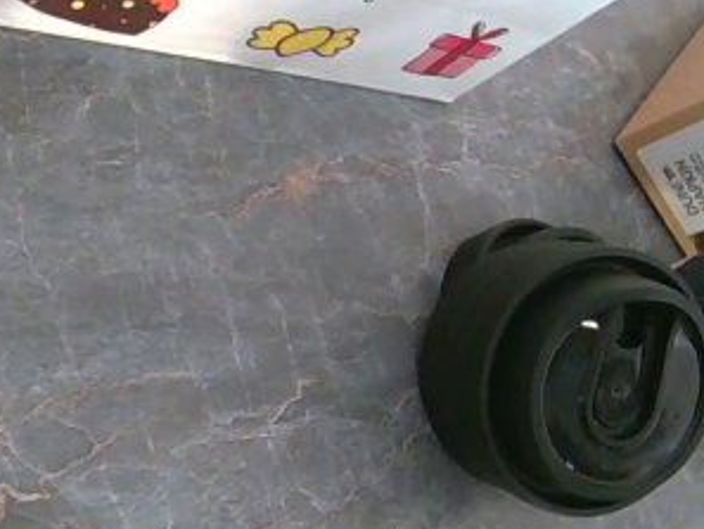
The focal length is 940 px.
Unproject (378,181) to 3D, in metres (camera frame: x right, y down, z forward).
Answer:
(0.009, -0.031, 0.356)

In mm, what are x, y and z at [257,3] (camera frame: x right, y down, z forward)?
(-29, -79, 290)

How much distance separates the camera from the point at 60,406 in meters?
0.242

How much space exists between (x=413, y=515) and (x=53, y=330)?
0.459 ft

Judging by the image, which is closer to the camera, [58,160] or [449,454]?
[58,160]

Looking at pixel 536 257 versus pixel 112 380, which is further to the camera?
pixel 536 257

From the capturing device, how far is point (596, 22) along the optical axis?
50.3cm

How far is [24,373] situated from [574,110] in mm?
311

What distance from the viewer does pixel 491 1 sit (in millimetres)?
326

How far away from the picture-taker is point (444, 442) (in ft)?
1.078

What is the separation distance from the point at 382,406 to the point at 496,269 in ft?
0.196

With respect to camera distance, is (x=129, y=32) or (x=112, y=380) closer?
(x=112, y=380)

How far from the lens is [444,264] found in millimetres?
367

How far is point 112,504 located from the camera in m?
0.243

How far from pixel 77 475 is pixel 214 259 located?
0.276 ft

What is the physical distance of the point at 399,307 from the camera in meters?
0.342

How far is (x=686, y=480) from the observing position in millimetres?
431

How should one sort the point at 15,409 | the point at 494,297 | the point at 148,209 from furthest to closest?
the point at 494,297, the point at 148,209, the point at 15,409

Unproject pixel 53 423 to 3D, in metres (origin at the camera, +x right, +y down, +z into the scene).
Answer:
(-0.079, 0.042, 0.239)

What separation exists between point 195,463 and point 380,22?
15.9 centimetres

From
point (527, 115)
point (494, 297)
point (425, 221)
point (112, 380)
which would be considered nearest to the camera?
point (112, 380)

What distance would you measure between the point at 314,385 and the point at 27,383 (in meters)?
0.099

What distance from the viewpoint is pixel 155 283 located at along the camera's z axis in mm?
275
